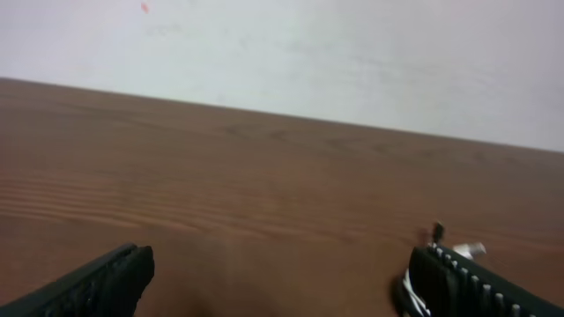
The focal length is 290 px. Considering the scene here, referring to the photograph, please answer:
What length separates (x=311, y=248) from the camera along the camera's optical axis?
1.046 feet

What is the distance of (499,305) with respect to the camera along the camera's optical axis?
63mm

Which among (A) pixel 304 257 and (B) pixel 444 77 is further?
(B) pixel 444 77

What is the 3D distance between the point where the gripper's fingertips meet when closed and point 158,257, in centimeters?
22.7

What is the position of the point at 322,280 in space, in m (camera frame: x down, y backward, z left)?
(0.122, -0.287, -0.038)

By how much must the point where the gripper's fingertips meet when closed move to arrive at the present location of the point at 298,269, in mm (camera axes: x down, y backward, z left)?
(80, -198, -16)

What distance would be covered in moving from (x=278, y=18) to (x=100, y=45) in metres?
0.333

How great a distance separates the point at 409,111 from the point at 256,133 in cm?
35.7

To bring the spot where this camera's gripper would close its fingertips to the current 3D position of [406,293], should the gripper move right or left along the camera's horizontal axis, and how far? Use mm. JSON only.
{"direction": "right", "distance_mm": 117}

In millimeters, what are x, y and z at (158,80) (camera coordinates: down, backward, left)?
(-157, -568, 251)

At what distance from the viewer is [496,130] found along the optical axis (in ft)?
2.254

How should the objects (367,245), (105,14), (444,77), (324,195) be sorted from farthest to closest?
(444,77)
(105,14)
(324,195)
(367,245)

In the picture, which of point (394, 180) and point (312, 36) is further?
point (312, 36)

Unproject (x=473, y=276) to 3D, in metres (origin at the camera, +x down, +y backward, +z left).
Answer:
(0.030, -0.072, -0.048)

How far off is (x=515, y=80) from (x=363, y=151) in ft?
1.307

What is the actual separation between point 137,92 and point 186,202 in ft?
1.144

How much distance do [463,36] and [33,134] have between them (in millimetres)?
765

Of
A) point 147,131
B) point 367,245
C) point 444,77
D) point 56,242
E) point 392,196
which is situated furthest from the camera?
point 444,77

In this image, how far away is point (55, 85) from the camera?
1.825 ft

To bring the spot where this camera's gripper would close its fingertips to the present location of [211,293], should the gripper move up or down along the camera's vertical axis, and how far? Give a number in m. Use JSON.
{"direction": "down", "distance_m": 0.087}

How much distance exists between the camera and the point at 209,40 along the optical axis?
0.536 meters

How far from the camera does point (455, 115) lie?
25.85 inches

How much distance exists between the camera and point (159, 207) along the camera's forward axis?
1.092ft

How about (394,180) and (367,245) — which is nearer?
(367,245)

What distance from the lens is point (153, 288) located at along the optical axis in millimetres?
251

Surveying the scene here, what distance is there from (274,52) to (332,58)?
116 millimetres

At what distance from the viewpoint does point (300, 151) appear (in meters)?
0.498
